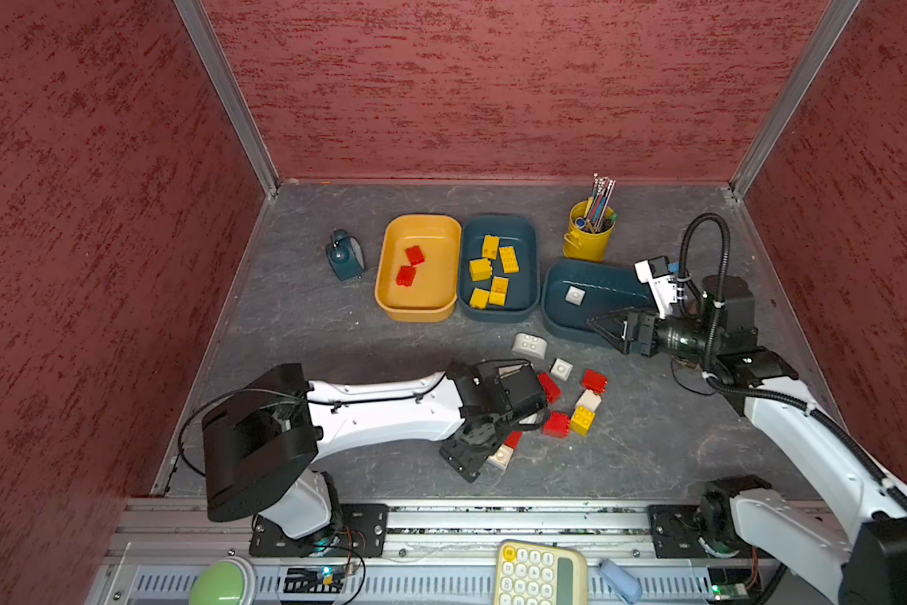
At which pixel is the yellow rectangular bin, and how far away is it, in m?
(418, 267), 1.079 m
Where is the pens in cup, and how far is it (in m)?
(603, 188), 1.010 m
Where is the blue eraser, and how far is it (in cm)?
(618, 576), 69.5 cm
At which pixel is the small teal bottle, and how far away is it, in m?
(346, 252), 1.006 m
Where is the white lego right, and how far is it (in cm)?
(589, 399), 88.5 cm
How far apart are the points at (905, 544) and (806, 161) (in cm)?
83.1
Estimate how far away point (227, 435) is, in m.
0.454
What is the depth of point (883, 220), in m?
0.835
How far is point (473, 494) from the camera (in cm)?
79.1
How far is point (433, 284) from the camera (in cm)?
104.8
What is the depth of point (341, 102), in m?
1.095
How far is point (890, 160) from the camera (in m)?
0.826
